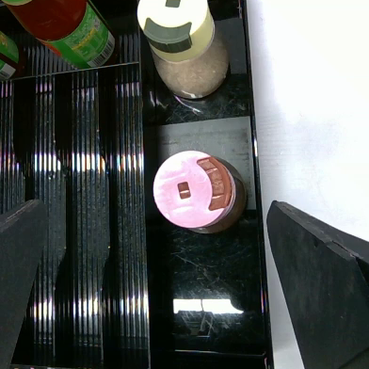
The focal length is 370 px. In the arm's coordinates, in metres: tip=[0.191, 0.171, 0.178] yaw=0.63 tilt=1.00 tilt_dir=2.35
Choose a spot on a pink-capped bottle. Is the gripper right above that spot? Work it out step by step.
Pink-capped bottle: at (193, 191)
Where the gripper would land: (185, 207)
Offset right in the picture: about 0.004 m
Offset up in the picture: about 0.009 m
Picture right, in the arm's axes = (cos(yaw), sin(yaw)) = (cos(0.63), sin(0.63)) = (0.808, 0.589)
Picture up, in the arm's axes = (-sin(yaw), cos(yaw)) = (-0.589, 0.808)
Move = offset right * picture right + offset up * picture up = 0.004 * (0.808, 0.589) + 0.009 * (-0.589, 0.808) = (-0.002, 0.010) m
Target = tip + move = (0.191, 0.171) + (-0.002, 0.010) = (0.189, 0.181) m
Distance to move = sqrt((-0.002)^2 + 0.010^2) = 0.010 m
Lined up (within 0.02 m)? 0.010 < 0.02, so yes
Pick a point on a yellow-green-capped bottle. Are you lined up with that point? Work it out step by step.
Yellow-green-capped bottle: at (177, 26)
Where the gripper would land: (185, 207)
Offset right in the picture: about -0.004 m
Offset up in the picture: about 0.115 m
Picture right, in the arm's axes = (cos(yaw), sin(yaw)) = (cos(0.63), sin(0.63)) = (0.808, 0.589)
Picture up, in the arm's axes = (-sin(yaw), cos(yaw)) = (-0.589, 0.808)
Move = offset right * picture right + offset up * picture up = -0.004 * (0.808, 0.589) + 0.115 * (-0.589, 0.808) = (-0.071, 0.091) m
Target = tip + move = (0.191, 0.171) + (-0.071, 0.091) = (0.120, 0.262) m
Distance to move = sqrt((-0.071)^2 + 0.091^2) = 0.115 m
Lined up (within 0.02 m)? 0.115 >= 0.02, so no
